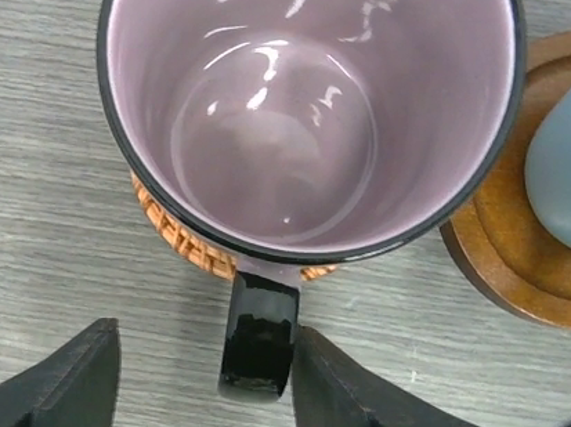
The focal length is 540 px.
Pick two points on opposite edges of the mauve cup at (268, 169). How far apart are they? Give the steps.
Physical span ~ 7.2 cm
Edge pixels: (132, 169), (487, 169)
Span in pixels = 487 - 132 = 355 px
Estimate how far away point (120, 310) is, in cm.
20.3
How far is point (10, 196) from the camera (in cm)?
20.3
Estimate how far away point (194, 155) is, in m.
0.198
